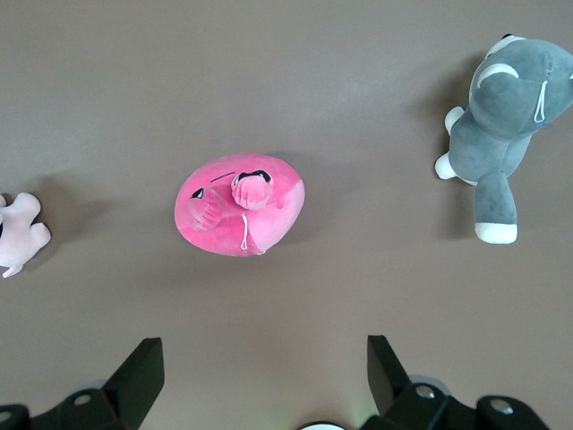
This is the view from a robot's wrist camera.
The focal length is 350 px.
**With respect to the gripper, is the pink toy seen at (239, 203) located on the left or on the right?**
left

**Given the gripper's current pointing direction, how far ahead of the fingertips is the pink toy seen at (239, 203)?**
24.7 cm

